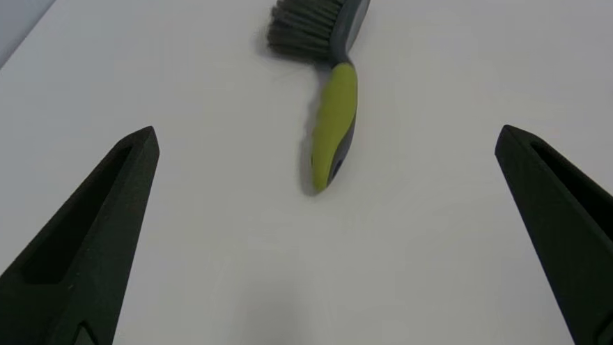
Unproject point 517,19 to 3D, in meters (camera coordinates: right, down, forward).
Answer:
(0.230, -0.167, 0.486)

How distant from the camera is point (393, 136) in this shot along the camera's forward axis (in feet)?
1.16

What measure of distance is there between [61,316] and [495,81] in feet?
1.34

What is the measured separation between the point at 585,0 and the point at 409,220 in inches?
16.17

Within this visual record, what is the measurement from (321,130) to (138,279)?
156 millimetres

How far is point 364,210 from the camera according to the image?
302 millimetres

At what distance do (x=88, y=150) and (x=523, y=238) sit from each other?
0.32m

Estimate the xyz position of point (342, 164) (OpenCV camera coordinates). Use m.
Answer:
(0.026, -0.006, 0.332)

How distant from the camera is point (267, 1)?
50.8 centimetres

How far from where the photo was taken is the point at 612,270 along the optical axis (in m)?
0.08

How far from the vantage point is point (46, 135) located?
351 millimetres

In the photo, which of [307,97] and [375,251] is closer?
[375,251]

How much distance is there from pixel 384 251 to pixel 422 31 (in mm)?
279

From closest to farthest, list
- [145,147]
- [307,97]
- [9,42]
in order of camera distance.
[145,147] → [307,97] → [9,42]

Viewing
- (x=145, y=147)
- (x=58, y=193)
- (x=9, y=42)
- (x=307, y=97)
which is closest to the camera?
(x=145, y=147)

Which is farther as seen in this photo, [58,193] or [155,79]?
[155,79]

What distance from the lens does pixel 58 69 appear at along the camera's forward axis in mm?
415

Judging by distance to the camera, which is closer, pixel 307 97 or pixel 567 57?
pixel 307 97

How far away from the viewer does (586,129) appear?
0.36m

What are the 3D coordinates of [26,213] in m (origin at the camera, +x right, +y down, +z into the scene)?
(-0.189, 0.028, 0.298)

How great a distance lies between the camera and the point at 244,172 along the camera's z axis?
0.33 meters

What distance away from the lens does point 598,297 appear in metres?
0.08

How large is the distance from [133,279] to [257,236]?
78mm
